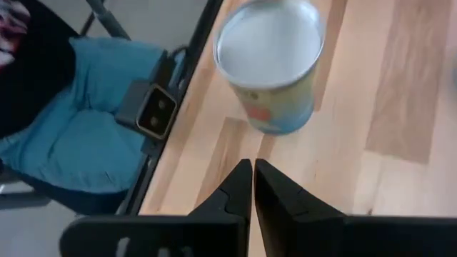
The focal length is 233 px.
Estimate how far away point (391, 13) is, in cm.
22.5
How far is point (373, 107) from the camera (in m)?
0.204
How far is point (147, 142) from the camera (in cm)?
24.6
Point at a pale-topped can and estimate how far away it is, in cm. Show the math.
Pixel: (268, 57)
Endpoints: (215, 55), (313, 71)
Size in pixels = sqrt((313 - 215)^2 + (71 - 55)^2) = 99 px
True size ≈ 5.9 cm
Distance = focal length * true size / size in pixels = 233 * 5.9 / 99 = 13.9 cm
